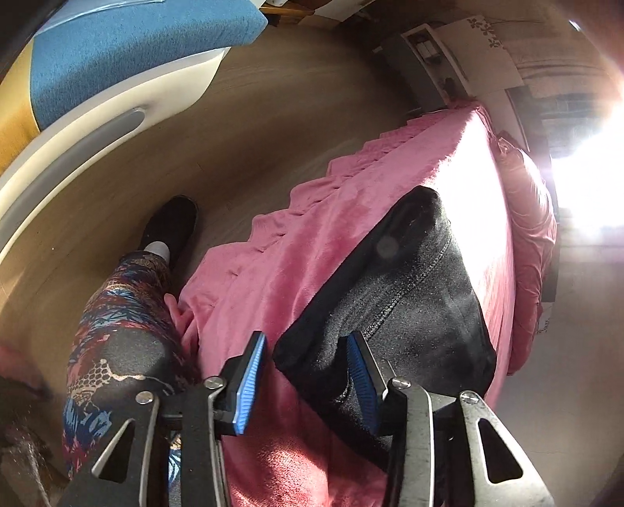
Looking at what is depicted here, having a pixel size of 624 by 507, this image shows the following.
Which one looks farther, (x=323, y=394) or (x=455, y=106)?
(x=455, y=106)

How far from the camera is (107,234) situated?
0.447m

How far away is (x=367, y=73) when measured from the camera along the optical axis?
3.267 ft

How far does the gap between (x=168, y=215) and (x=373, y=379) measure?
59.5 cm

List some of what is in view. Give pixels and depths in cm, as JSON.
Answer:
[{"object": "pants", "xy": [410, 312], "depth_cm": 16.4}, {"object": "wooden floor", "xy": [254, 117], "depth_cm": 65.8}, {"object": "black shoe", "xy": [172, 224], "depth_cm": 50.8}]

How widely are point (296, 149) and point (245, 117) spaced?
209 mm

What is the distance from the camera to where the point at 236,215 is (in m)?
0.646

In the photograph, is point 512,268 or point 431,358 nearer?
point 431,358

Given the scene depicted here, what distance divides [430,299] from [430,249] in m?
0.041

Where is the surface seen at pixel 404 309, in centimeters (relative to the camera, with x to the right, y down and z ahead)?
(6.8, 2.7, 16.0)

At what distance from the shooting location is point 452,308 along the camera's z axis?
197 millimetres

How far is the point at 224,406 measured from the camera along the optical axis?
0.068 m

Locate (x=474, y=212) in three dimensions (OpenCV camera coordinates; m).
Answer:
(0.343, -0.120, 0.399)

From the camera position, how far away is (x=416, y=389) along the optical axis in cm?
7.0

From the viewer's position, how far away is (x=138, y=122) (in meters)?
0.283

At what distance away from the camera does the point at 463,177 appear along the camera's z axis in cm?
37.5

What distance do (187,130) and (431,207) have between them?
678 millimetres

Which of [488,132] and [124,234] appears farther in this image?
[488,132]
